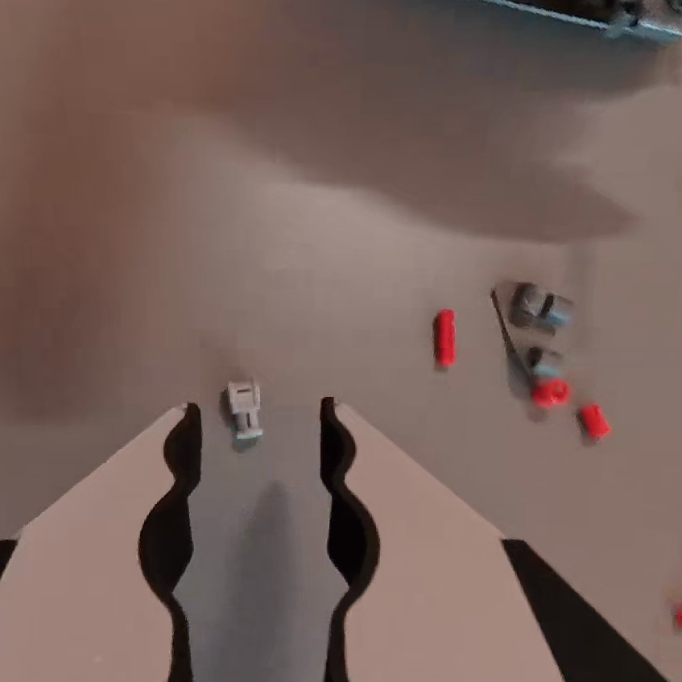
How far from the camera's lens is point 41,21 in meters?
0.194

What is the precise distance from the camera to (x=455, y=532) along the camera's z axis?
94 mm

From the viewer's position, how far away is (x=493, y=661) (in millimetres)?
72

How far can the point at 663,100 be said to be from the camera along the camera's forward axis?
9.22 inches

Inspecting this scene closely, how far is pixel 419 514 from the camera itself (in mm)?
97

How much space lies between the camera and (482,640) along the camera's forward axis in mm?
75

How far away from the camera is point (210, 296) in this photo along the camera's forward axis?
0.184 meters

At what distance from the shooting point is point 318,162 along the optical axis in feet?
0.664

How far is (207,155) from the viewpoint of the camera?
195 millimetres
